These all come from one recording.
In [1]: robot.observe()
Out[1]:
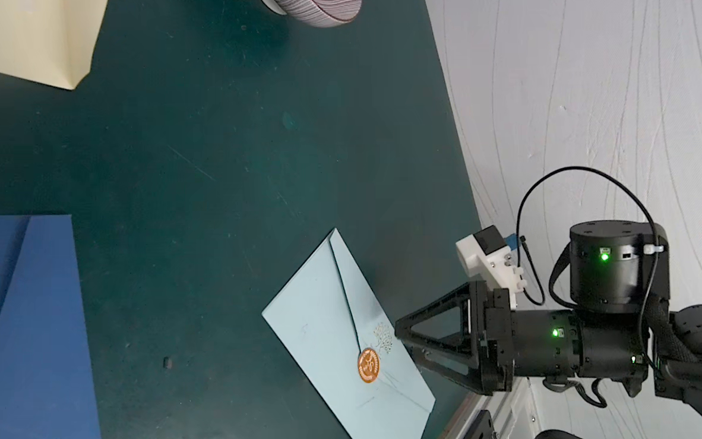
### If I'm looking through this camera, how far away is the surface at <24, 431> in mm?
181 mm or so.

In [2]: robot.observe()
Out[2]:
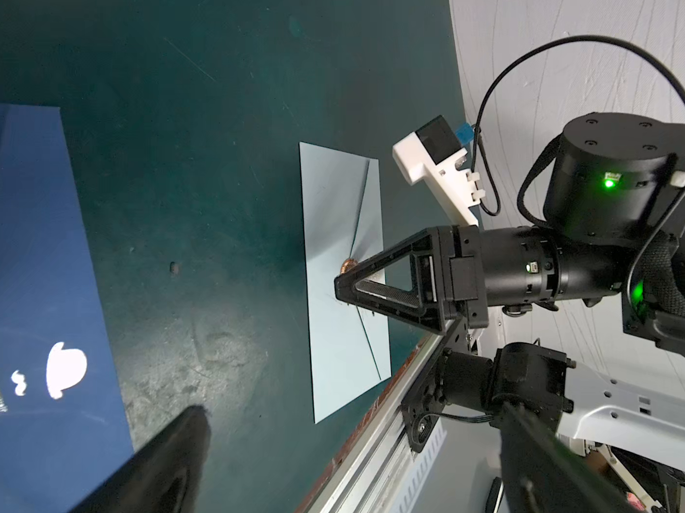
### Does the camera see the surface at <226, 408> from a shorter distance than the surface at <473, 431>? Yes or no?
yes

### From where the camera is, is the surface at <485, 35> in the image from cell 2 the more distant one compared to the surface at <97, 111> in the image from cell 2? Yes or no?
yes

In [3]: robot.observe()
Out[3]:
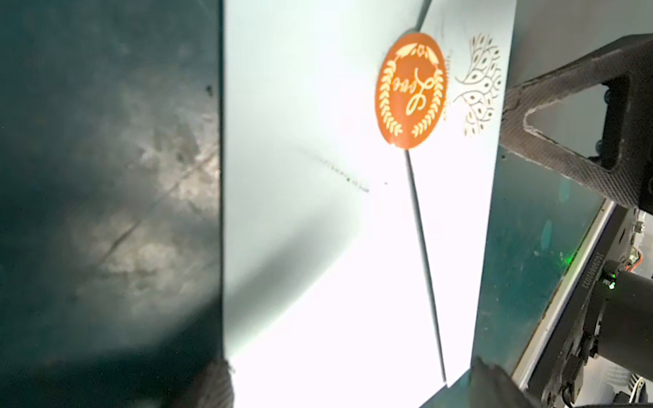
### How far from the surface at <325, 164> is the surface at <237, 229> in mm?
Best guess: 26 mm.

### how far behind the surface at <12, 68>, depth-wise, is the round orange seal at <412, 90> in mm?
By about 61 mm.

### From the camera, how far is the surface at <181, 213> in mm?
85 mm or so.

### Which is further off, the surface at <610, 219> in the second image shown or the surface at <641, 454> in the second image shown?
the surface at <641, 454> in the second image shown

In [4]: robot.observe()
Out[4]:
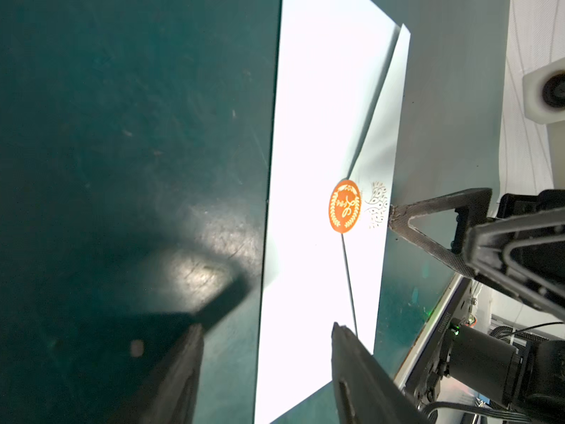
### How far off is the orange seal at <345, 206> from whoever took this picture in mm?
Maybe 150 mm.

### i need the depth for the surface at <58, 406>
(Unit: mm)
69 mm.

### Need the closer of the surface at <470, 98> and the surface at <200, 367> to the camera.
The surface at <200, 367> is in front.

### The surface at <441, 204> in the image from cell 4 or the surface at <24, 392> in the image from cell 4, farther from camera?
It's the surface at <441, 204> in the image from cell 4.

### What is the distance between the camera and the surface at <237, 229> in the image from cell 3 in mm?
Roughly 95 mm.

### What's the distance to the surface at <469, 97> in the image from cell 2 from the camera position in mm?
Roughly 583 mm.

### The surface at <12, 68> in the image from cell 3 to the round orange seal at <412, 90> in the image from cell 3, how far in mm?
Roughly 92 mm.

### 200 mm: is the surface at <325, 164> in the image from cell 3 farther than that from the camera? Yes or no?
no

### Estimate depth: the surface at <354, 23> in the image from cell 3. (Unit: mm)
Its depth is about 99 mm.

